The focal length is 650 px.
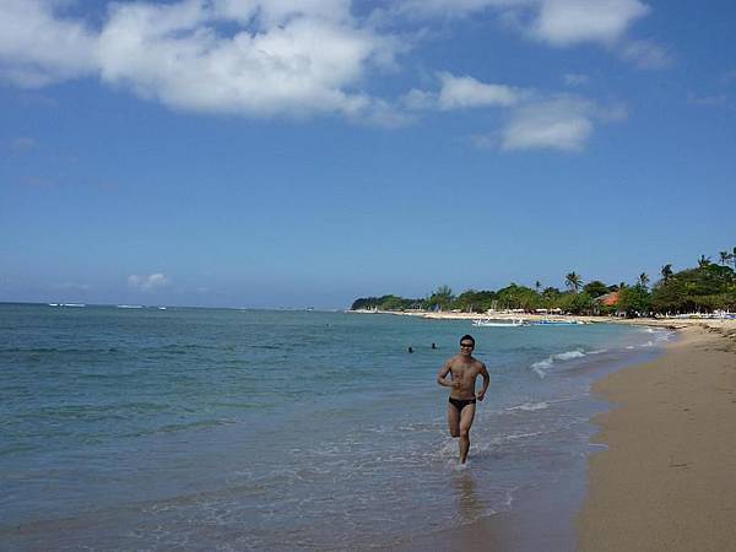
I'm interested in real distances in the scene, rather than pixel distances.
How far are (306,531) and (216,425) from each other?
656 cm

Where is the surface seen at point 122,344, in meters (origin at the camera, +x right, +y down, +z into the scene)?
(-15.27, 4.23, 40.62)

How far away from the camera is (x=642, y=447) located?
30.7 ft

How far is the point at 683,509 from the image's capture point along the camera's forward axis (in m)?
6.07

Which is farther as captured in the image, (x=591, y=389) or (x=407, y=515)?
(x=591, y=389)

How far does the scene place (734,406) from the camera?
1267 centimetres

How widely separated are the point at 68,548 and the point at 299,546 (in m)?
2.00

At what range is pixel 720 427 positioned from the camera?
1044 cm

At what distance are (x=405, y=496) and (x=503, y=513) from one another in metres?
1.21

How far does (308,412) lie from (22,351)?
23.7 m

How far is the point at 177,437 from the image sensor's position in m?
10.9

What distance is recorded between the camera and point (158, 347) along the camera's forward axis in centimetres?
3819

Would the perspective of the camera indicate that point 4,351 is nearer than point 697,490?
No

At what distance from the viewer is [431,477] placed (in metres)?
7.99

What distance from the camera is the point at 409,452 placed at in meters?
9.57

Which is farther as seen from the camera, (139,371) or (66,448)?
(139,371)

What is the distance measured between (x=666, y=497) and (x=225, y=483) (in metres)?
4.86

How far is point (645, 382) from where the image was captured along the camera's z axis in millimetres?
19219

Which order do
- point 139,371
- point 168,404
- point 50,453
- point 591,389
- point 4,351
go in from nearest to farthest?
point 50,453
point 168,404
point 591,389
point 139,371
point 4,351

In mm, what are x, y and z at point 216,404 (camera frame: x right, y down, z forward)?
(-3474, 2939, 15008)

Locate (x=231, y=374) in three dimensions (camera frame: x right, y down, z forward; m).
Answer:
(-4.76, 3.43, 22.77)

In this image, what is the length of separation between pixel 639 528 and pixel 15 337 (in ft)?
151

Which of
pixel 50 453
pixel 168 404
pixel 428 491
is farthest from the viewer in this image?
pixel 168 404
